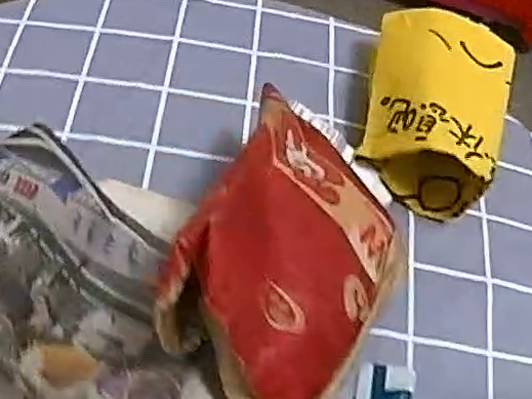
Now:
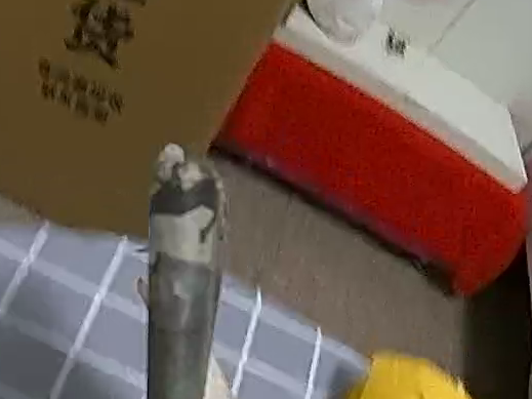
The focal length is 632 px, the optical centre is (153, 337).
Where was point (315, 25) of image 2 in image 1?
out of view
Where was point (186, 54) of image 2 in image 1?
out of view
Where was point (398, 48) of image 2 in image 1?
out of view
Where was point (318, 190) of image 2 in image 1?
out of view
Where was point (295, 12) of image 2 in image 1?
out of view
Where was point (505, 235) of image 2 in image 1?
out of view
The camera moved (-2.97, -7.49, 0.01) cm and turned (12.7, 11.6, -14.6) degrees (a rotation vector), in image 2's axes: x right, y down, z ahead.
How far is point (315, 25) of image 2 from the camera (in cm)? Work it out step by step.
In image 1: out of view, so can't triangulate
Estimated depth ≈ 117.4 cm
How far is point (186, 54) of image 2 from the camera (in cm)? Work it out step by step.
In image 1: out of view, so can't triangulate
Estimated depth ≈ 85.0 cm
